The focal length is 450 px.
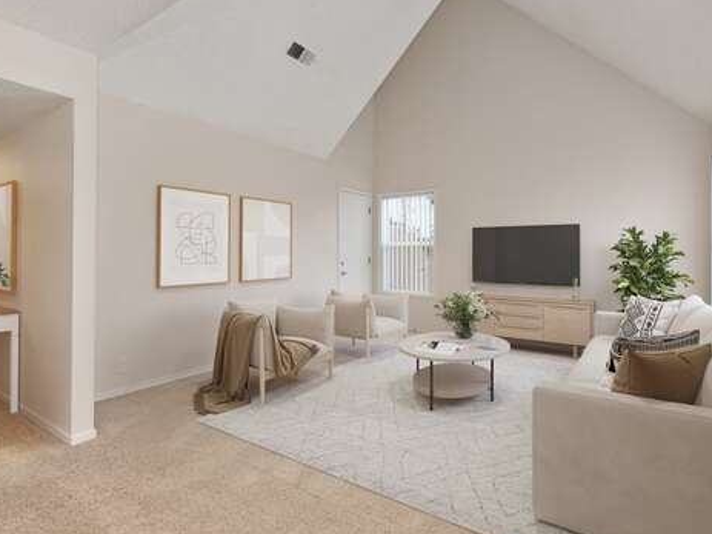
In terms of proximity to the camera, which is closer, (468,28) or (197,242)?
(197,242)

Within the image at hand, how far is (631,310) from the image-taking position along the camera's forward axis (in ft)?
13.0

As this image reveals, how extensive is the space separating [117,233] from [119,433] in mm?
1674

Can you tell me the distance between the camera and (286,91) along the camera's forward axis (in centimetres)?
470

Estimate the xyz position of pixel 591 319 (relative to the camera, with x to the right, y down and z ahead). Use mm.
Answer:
(2642, 581, 5251)

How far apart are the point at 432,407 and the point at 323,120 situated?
3.61 metres

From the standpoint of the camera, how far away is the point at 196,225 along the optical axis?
437cm

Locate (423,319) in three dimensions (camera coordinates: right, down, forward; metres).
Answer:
(0.99, 0.77, 6.82)

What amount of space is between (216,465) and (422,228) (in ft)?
16.4

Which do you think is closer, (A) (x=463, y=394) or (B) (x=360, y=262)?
(A) (x=463, y=394)

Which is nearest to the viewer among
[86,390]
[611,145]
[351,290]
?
[86,390]

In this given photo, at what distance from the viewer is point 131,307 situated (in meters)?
3.89

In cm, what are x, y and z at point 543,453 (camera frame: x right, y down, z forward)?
(81, 81, 204)

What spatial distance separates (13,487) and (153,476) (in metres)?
0.71

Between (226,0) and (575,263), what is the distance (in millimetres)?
4750

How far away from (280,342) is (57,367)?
164cm

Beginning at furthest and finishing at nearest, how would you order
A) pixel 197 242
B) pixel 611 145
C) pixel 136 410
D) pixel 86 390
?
pixel 611 145, pixel 197 242, pixel 136 410, pixel 86 390

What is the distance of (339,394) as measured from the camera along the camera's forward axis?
12.7 ft

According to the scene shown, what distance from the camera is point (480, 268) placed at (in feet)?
20.6

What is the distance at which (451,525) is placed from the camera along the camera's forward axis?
2099 millimetres

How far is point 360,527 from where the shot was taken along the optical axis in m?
2.06

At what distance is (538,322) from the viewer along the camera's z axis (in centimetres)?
553

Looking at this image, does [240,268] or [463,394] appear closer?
[463,394]
